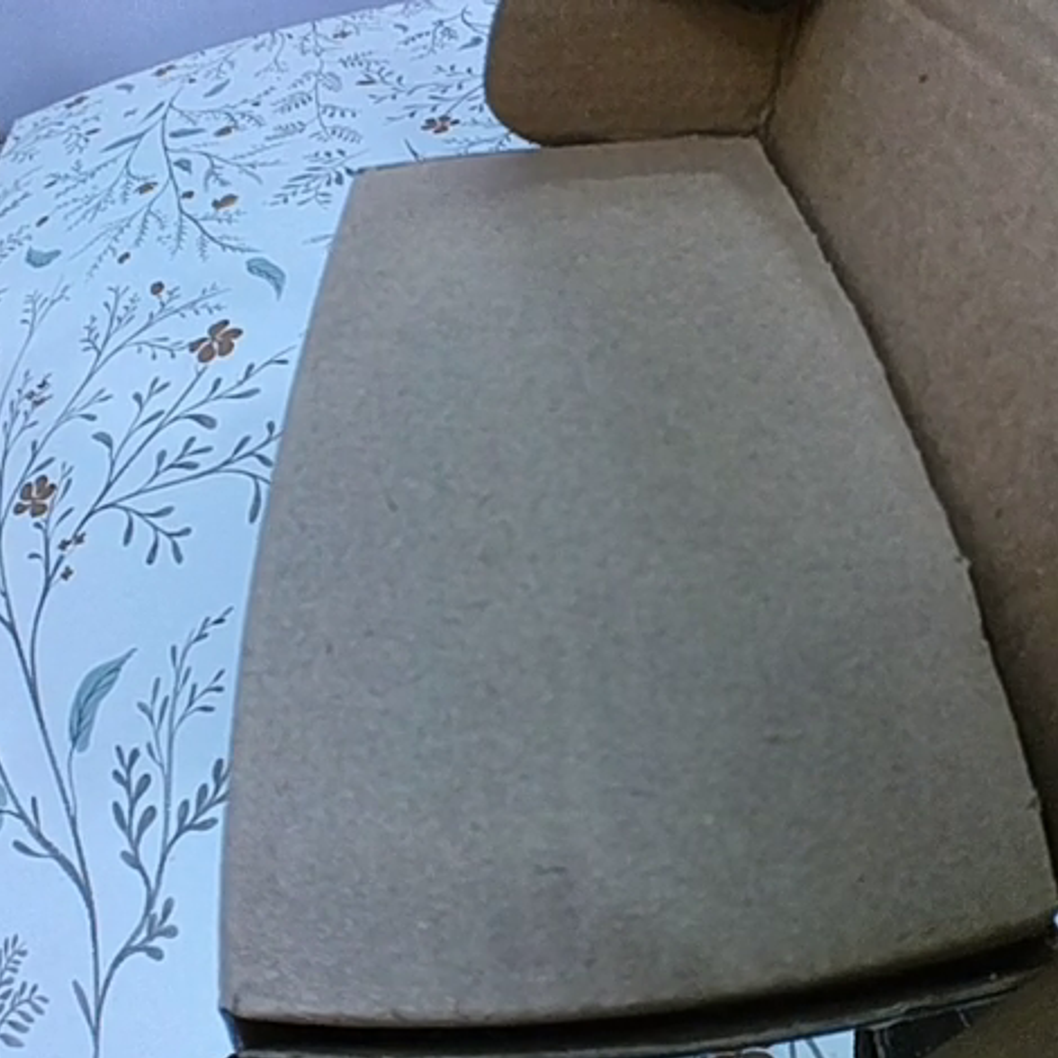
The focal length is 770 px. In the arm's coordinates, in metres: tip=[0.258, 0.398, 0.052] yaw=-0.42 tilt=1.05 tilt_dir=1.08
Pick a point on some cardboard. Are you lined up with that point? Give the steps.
Cardboard: at (626, 748)
Spot straight below the gripper: (642, 931)
Error right in the picture ≈ -0.007 m
Error up in the picture ≈ 0.007 m
Picture right, in the arm's axes = (cos(yaw), sin(yaw)) = (cos(-0.42), sin(-0.42)) = (0.913, -0.408)
Picture up, in the arm's axes = (-sin(yaw), cos(yaw)) = (0.408, 0.913)
Move = error right × picture right + error up × picture up = -0.007 × (0.913, -0.408) + 0.007 × (0.408, 0.913) = (-0.004, 0.009) m
Goal = tip + move = (0.258, 0.398) + (-0.004, 0.009) = (0.254, 0.407) m
Length of the move = √((-0.004)² + 0.009²) = 0.010 m
Lined up (within 0.02 m)? 0.010 < 0.02, so yes
